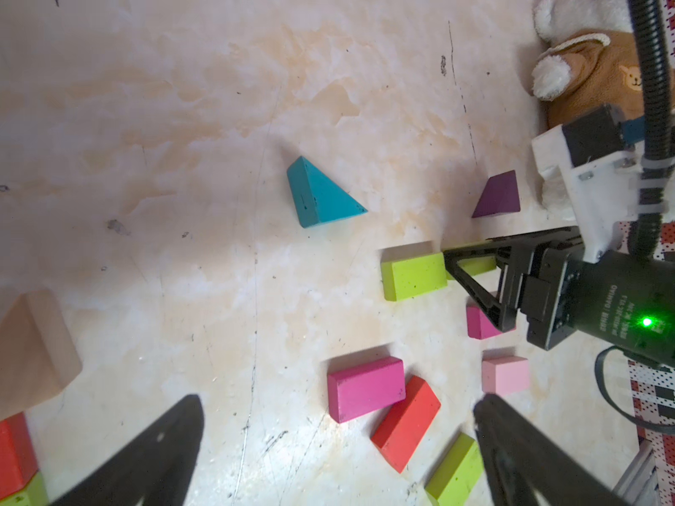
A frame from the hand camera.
range to the surface at column 342, row 384: 7.7in
the surface at column 60, row 84 distance from lens: 5.7in
direct distance the surface at column 342, row 384–the surface at column 356, row 126: 7.3in
